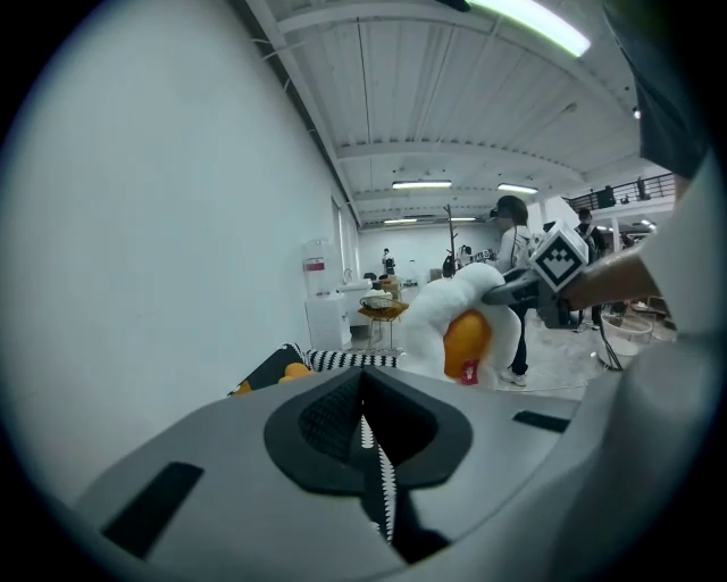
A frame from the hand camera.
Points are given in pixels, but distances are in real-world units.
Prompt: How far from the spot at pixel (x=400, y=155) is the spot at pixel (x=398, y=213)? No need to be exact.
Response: 115 inches

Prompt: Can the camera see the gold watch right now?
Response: no

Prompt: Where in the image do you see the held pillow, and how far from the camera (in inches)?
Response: (x=453, y=324), 11 inches

